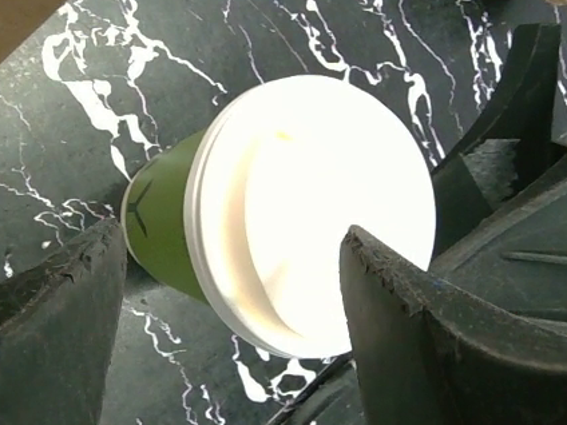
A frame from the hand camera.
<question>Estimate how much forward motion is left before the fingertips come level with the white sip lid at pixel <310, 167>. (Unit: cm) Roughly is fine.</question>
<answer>Still 3 cm.</answer>
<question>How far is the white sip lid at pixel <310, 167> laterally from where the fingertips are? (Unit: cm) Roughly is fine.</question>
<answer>2 cm right to line up with the white sip lid at pixel <310, 167>.</answer>
